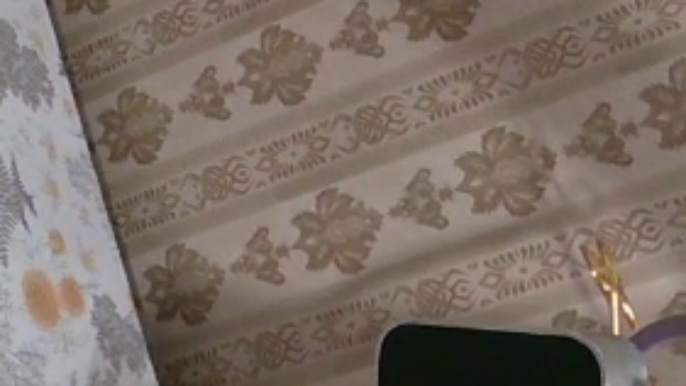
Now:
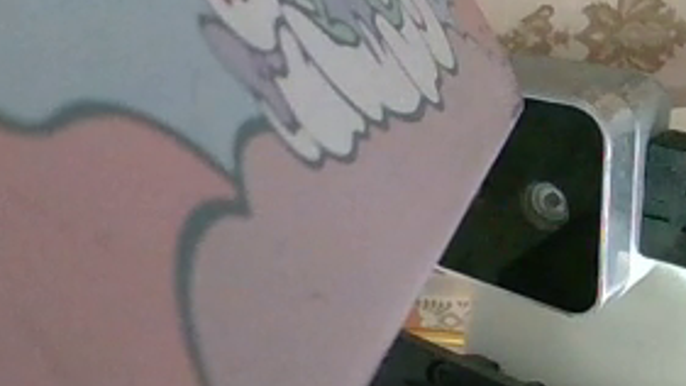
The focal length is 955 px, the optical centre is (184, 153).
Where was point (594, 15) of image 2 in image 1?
[301, 224]
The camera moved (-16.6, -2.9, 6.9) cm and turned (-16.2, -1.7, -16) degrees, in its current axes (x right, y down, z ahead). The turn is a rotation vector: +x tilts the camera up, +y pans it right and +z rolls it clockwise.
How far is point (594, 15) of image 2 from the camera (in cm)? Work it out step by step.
In image 1: (301, 224)
Lens distortion: small
With the camera's turn undone = (301, 224) rotated by (16.2, 1.7, 16) degrees = (345, -11)
Disparity in x = 345 − 594 = -249 px
Pixels from centre = 345 − 184 = 161 px
Depth = (focal length × move right − pixels from centre × move ahead) ÷ disparity = (955 × (-16.6) − 161 × 6.9) ÷ (-249) = (-15853 − 1110.9) ÷ (-249) = -16963.9 ÷ (-249) = 68.1 cm
